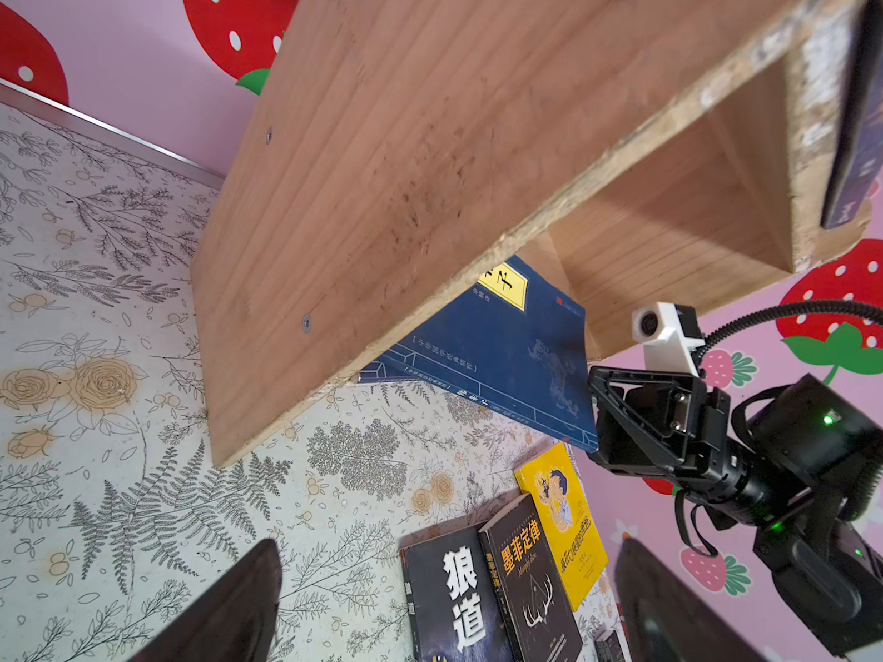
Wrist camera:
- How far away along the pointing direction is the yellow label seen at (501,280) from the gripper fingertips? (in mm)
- That'd be 226 millimeters.
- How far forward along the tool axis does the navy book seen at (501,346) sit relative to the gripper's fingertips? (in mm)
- Close to 179 millimeters.
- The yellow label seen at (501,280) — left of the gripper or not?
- No.
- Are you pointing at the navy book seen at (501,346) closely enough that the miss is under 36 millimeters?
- No.
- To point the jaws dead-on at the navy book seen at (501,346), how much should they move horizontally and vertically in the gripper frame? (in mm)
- Go 35 millimeters right and 38 millimeters down.
